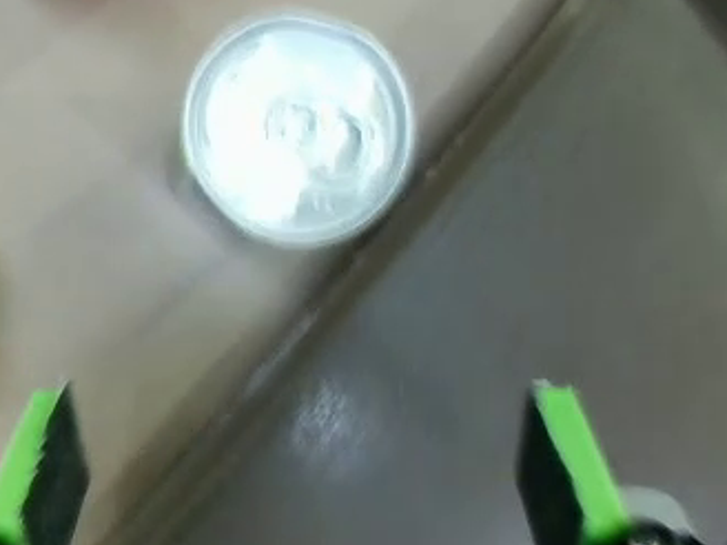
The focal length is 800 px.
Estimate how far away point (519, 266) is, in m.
0.301
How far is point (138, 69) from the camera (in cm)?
28.3
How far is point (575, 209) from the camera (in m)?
0.307
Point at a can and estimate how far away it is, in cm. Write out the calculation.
Location: (298, 111)
Opposite edges: (298, 14), (298, 247)
Size in the image = 247 - 14 = 233 px
Real size ≈ 5.1 cm
Depth = focal length * real size / size in the image = 800 * 5.1 / 233 = 17.5 cm
